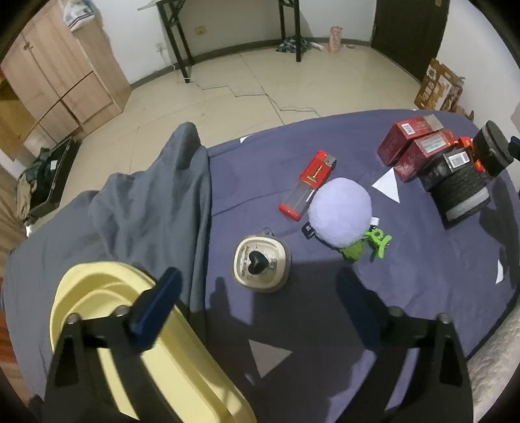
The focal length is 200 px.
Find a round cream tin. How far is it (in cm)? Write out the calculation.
Pixel: (262, 262)
Edge pixels: (233, 258), (289, 268)
Apparent span = √((289 − 233)² + (268 − 258)²) = 57 px
Physical span ≈ 4.4 cm
Depth = focal length × physical span / apparent span = 200 × 4.4 / 57 = 15.4 cm
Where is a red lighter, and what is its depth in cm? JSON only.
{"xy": [309, 185], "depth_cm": 18.3}
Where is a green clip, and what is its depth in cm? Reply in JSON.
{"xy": [379, 242], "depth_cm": 14.4}
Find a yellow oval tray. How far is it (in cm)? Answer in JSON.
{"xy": [97, 293], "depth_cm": 14.3}
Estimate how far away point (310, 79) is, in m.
1.03
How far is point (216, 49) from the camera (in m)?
1.25
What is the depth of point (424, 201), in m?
0.17
